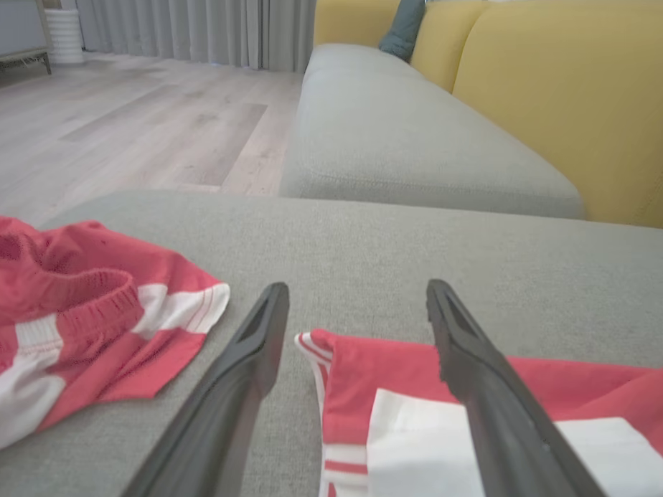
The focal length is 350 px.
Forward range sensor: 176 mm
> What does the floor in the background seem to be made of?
Wood or wood-look planks
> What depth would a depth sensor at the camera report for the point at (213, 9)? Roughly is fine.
Around 3.2 meters
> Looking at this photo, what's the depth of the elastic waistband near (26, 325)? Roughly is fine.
Around 0.2 meters
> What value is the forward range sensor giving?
176 mm
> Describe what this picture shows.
Two gripper fingers reach over red and white clothing on a grey sofa with yellow back cushions, in a room with a pale floor and grey curtains.
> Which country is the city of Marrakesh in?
Morocco
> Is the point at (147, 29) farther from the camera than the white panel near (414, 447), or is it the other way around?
The point at (147, 29)
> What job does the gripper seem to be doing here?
It seems to be handling or folding clothes on a sofa.
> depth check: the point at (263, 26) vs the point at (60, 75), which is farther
The point at (263, 26)
